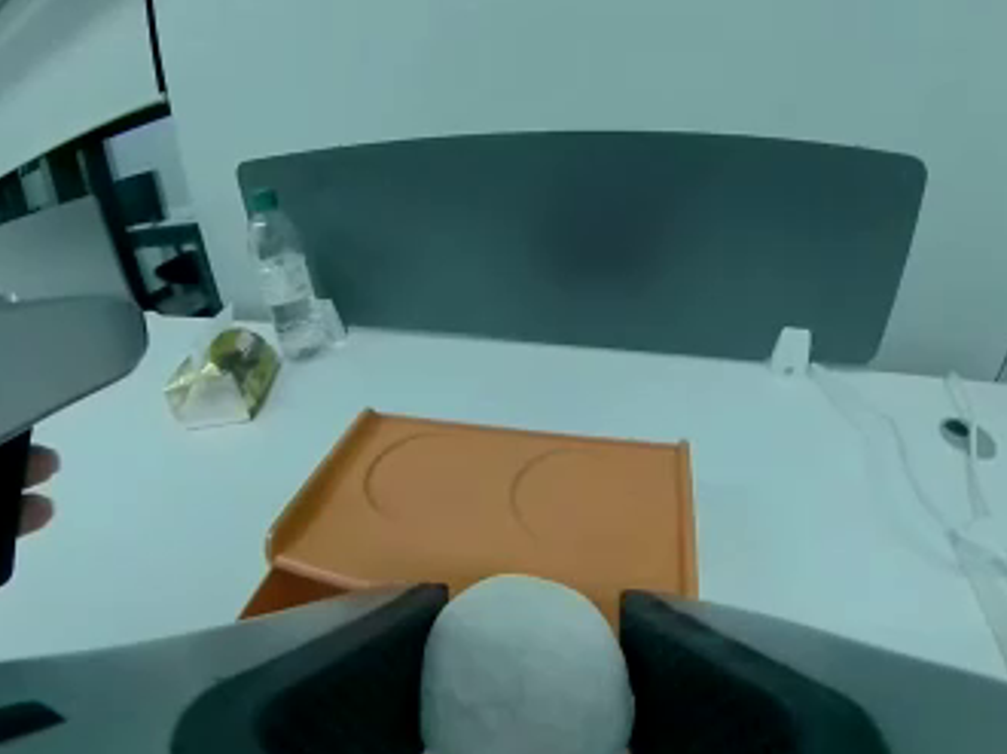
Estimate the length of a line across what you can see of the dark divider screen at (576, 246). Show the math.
Real size ≈ 25.1 cm
Opposite edges: (570, 345), (585, 131)
Size in pixels = sqrt((585 - 570)^2 + (345 - 131)^2) = 215 px
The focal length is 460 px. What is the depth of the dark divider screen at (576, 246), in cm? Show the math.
Distance = focal length * real size / size in pixels = 460 * 25.1 / 215 = 53.7 cm
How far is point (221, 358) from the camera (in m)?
0.483
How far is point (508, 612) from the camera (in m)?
0.087
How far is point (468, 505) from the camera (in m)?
0.289
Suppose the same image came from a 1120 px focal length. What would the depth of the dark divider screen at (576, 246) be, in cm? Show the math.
Distance = focal length * real size / size in pixels = 1120 * 25.1 / 215 = 130.8 cm
